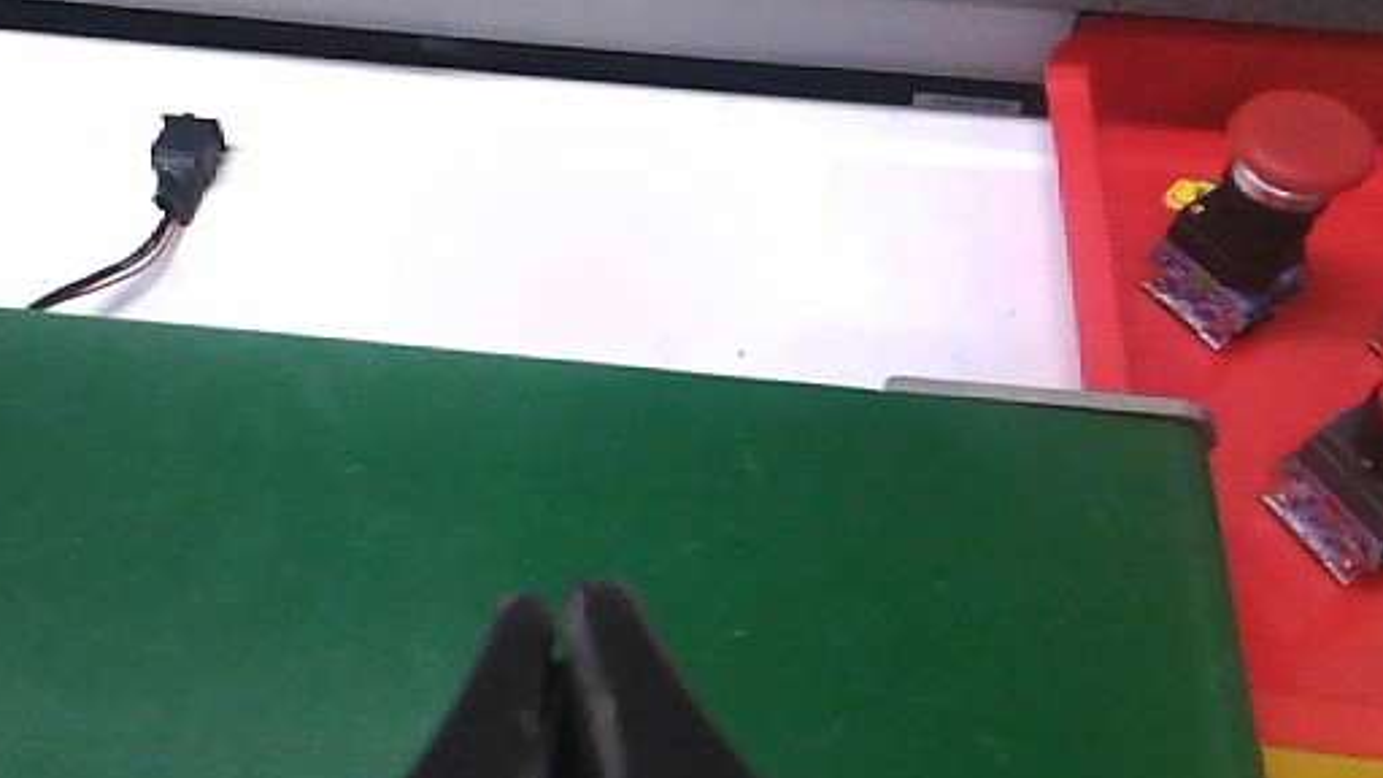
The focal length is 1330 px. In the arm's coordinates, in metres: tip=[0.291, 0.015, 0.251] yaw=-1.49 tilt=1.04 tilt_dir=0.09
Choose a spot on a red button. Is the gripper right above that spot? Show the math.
Red button: at (1303, 141)
Going straight down, the gripper lands: below the image
Error right in the image ~ 0.196 m
Error up in the image ~ 0.219 m
Image right, in the arm's axes = (cos(yaw), sin(yaw)) = (cos(-1.49), sin(-1.49)) = (0.081, -0.997)
Image up, in the arm's axes = (-sin(yaw), cos(yaw)) = (0.997, 0.081)
Move = error right * image right + error up * image up = 0.196 * (0.081, -0.997) + 0.219 * (0.997, 0.081) = (0.234, -0.178) m
Target = tip + move = (0.291, 0.015) + (0.234, -0.178) = (0.525, -0.163) m
Length of the move = sqrt(0.234**2 + (-0.178)**2) = 0.294 m
Lined up (within 0.02 m)? 0.294 >= 0.02, so no
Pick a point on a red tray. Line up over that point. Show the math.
Red tray: at (1146, 93)
Going straight down, the gripper lands: below the image
Error right in the image ~ 0.195 m
Error up in the image ~ 0.302 m
Image right, in the arm's axes = (cos(yaw), sin(yaw)) = (cos(-1.49), sin(-1.49)) = (0.081, -0.997)
Image up, in the arm's axes = (-sin(yaw), cos(yaw)) = (0.997, 0.081)
Move = error right * image right + error up * image up = 0.195 * (0.081, -0.997) + 0.302 * (0.997, 0.081) = (0.317, -0.170) m
Target = tip + move = (0.291, 0.015) + (0.317, -0.170) = (0.608, -0.155) m
Length of the move = sqrt(0.317**2 + (-0.170)**2) = 0.360 m
Lined up already (within 0.02 m)? 0.360 >= 0.02, so no
